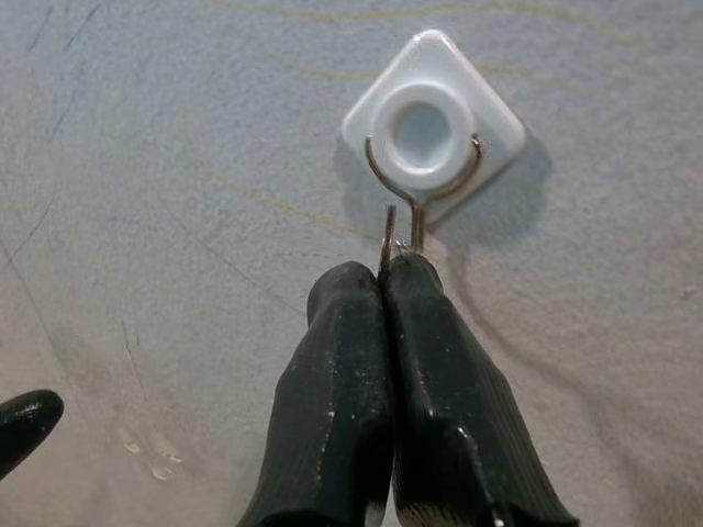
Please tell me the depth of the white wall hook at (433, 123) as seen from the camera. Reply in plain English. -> The depth of the white wall hook at (433, 123) is 12.5 centimetres.
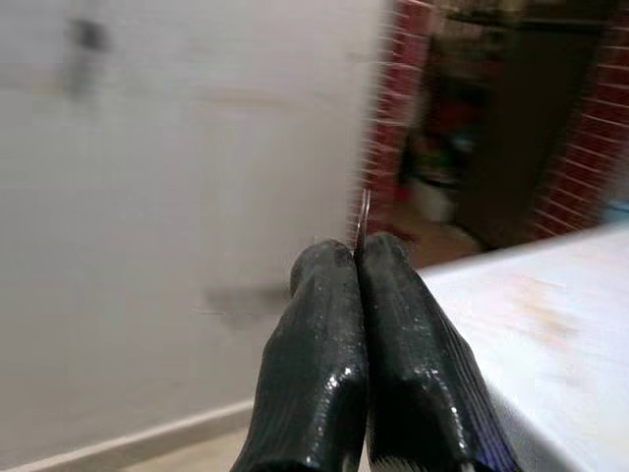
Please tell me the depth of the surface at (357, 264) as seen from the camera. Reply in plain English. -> The depth of the surface at (357, 264) is 9.0 centimetres.
